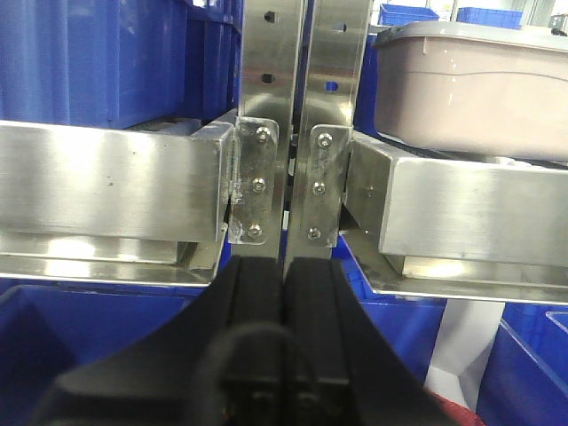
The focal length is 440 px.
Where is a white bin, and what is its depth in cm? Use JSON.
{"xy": [468, 88], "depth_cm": 48.2}
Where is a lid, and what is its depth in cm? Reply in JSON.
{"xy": [429, 28], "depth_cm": 46.7}
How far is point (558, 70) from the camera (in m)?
0.486
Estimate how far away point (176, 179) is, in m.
0.263
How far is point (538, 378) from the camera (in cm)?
76.7
